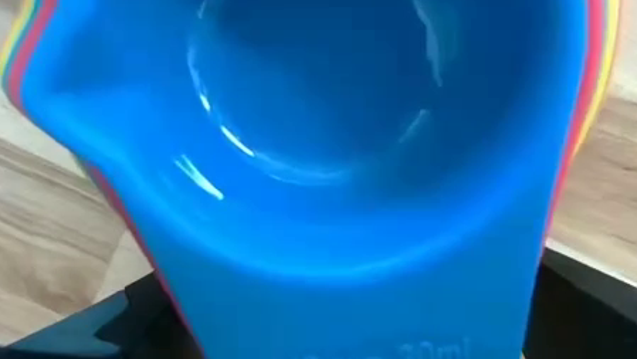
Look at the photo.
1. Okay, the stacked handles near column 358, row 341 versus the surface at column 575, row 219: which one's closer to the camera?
stacked handles near column 358, row 341
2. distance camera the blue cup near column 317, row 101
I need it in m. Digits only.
0.109
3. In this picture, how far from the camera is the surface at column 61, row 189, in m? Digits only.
0.130
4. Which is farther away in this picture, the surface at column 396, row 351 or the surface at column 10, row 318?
surface at column 10, row 318
